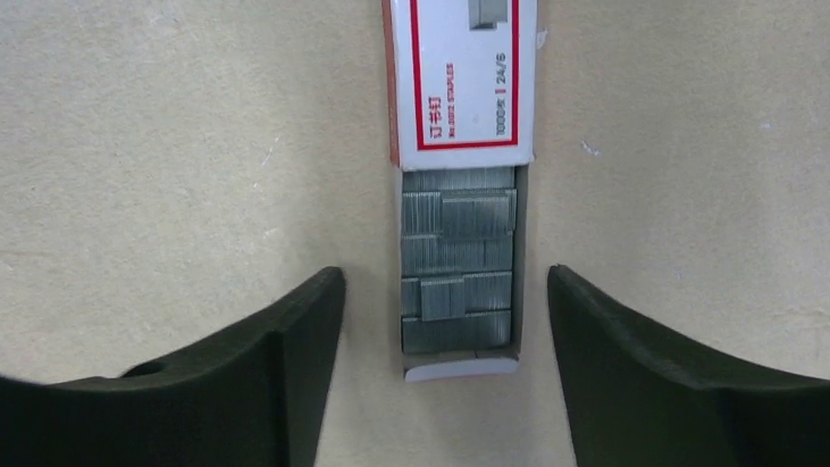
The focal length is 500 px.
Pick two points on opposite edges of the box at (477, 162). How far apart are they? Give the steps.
Actual span ≈ 3.8 cm
Endpoints: (392, 162), (530, 162)
Apparent span = 530 - 392 = 138 px
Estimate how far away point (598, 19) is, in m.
0.142
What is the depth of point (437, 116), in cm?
12.8
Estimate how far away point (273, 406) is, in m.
0.089
